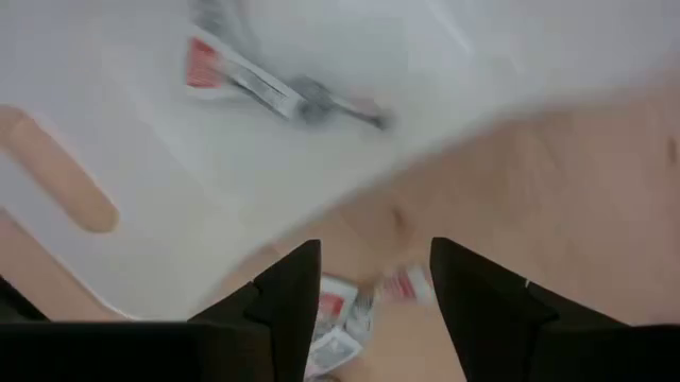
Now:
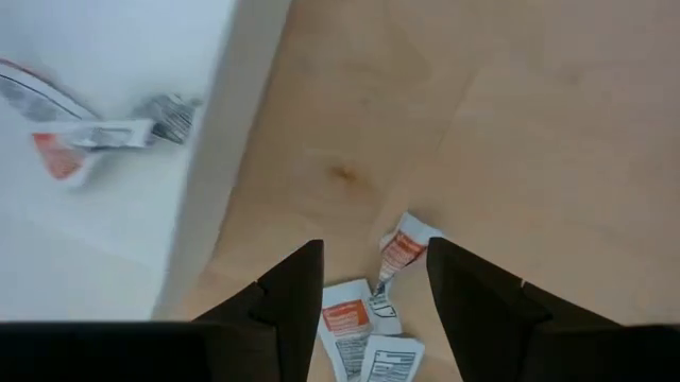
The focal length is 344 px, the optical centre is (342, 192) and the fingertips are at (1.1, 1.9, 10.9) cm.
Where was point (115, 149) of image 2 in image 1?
[258, 99]
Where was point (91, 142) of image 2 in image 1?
[245, 83]
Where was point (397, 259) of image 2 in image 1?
[394, 292]
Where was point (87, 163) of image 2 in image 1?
[223, 91]
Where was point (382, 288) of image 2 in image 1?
[370, 304]
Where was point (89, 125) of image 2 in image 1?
[249, 66]
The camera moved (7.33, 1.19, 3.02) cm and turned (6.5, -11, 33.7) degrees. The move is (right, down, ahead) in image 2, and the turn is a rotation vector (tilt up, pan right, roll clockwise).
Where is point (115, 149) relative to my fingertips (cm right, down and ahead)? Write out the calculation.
Same point in image 1: (258, 99)
Lens distortion: small
With the camera's turn undone = (258, 99) rotated by (-6.5, 11, -33.7) degrees = (299, 181)
Parallax in x = 299 - 115 = 184 px
Pixels from centre = 299 - 342 = -43 px
Depth = (focal length * move right - pixels from centre * move ahead) / parallax = (344 * 7.33 - (-43) * 3.02) / 184 = (2521.52 - (-129.86)) / 184 = 2651.38 / 184 = 14.4 cm
Right of the camera = (x - centre x) * depth / focal length = (115 - 342) * 14.4 / 344 = -9.5 cm
Down from the camera = (y - centre y) * depth / focal length = (149 - 192) * 14.4 / 344 = -1.8 cm
From the fingertips = (right, down, depth) - fingertips = (-9.5, -1.8, 14.4) - (1.1, 1.9, 10.9) = (-10.6, -3.7, 3.5) cm
Between the fingers? no
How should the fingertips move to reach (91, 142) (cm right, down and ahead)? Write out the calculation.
Same point in image 1: (245, 83)
Lens distortion: small
With the camera's turn undone = (245, 83) rotated by (-6.5, 11, -33.7) degrees = (281, 175)
Parallax in x = 281 - 91 = 190 px
Pixels from centre = 281 - 342 = -61 px
Depth = (focal length * move right - pixels from centre * move ahead) / parallax = (344 * 7.33 - (-61) * 3.02) / 190 = (2521.52 - (-184.22)) / 190 = 2705.74 / 190 = 14.2 cm
Right of the camera = (x - centre x) * depth / focal length = (91 - 342) * 14.2 / 344 = -10.4 cm
Down from the camera = (y - centre y) * depth / focal length = (142 - 192) * 14.2 / 344 = -2.1 cm
From the fingertips = (right, down, depth) - fingertips = (-10.4, -2.1, 14.2) - (1.1, 1.9, 10.9) = (-11.5, -4.0, 3.3) cm
Between the fingers? no
